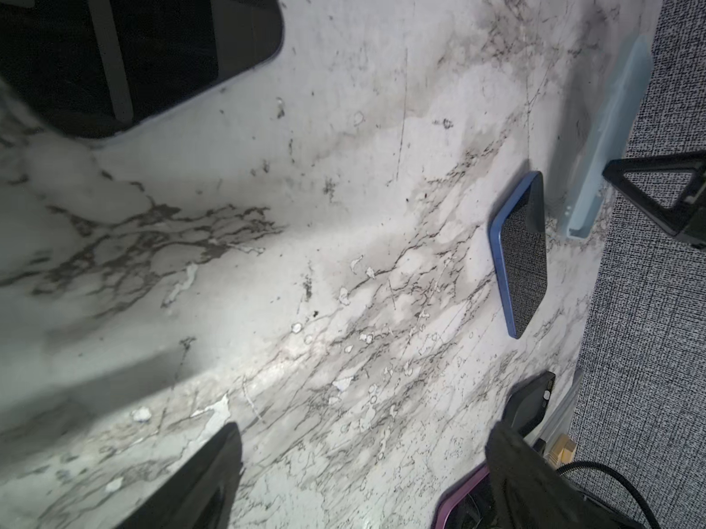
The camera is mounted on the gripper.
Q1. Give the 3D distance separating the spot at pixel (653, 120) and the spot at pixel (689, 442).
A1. ~51.5 cm

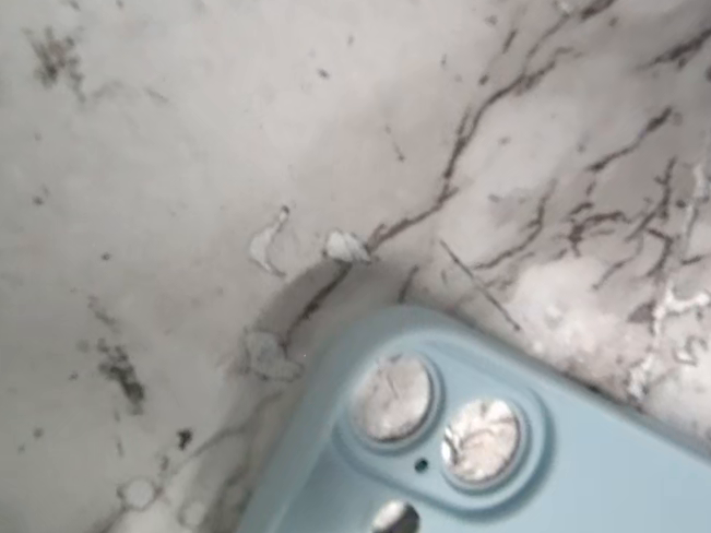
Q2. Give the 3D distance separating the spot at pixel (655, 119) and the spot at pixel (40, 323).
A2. ~9.8 cm

